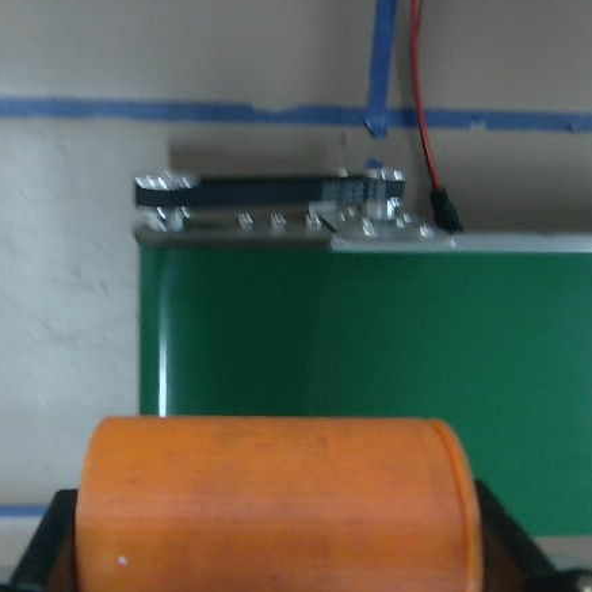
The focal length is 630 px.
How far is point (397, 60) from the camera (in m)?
0.29
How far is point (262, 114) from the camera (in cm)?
28.8
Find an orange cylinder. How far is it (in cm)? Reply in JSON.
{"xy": [282, 508], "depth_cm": 12.0}
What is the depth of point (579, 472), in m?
0.28
